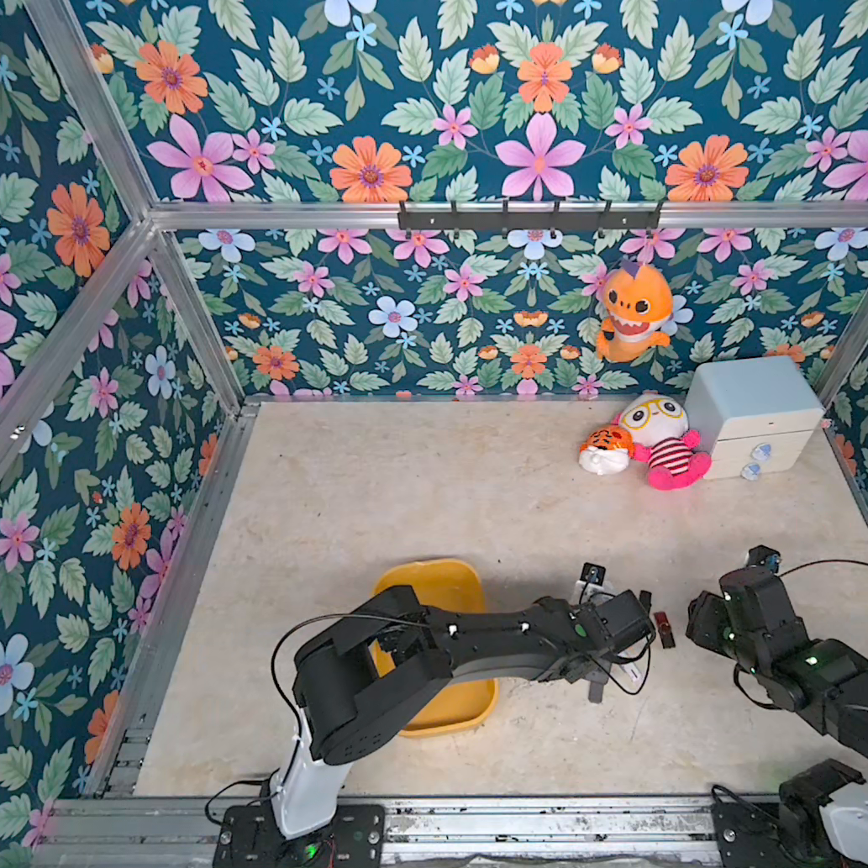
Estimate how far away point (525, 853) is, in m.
0.744
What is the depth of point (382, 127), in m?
0.865
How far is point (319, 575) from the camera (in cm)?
99.1
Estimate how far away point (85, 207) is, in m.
0.843
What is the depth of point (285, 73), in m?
0.811
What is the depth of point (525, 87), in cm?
82.3
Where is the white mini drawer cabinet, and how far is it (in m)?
(750, 418), 1.008 m
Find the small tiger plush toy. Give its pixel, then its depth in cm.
(607, 448), 107.6 cm
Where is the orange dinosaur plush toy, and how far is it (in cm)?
(638, 299), 98.2 cm
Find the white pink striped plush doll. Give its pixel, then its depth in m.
(654, 426), 1.094 m
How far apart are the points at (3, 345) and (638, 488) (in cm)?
92.6
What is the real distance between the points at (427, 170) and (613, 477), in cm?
58.2
